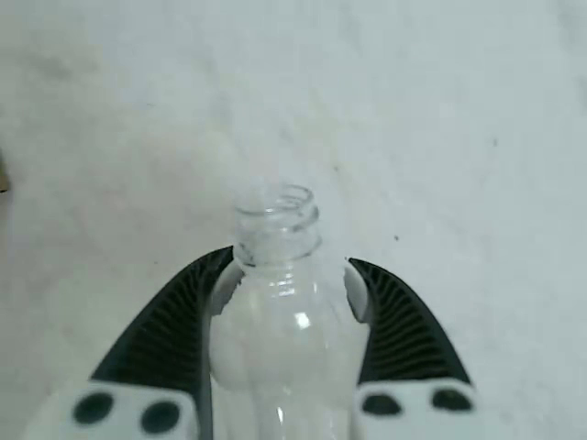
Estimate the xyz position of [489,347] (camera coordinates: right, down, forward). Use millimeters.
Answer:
(87, 60, 194)

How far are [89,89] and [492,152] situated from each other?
0.594ft

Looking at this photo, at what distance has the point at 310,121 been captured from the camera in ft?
0.608

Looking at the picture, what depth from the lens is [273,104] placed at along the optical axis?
0.185 meters

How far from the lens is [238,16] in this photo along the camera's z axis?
18.1 centimetres

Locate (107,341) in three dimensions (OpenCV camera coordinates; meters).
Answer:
(-0.094, 0.058, 0.200)

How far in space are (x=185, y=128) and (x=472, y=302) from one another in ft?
0.505

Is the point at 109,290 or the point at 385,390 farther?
the point at 109,290

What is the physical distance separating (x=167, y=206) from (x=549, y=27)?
0.184 meters

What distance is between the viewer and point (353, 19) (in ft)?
0.587

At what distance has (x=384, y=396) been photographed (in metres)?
0.079

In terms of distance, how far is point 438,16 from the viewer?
17.6 cm

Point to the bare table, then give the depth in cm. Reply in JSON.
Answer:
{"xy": [440, 110], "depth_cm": 18.2}

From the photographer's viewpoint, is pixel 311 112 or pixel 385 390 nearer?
pixel 385 390

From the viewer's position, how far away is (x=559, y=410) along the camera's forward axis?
0.197 m

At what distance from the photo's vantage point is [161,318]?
0.099 meters

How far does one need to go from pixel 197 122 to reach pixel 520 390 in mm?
195
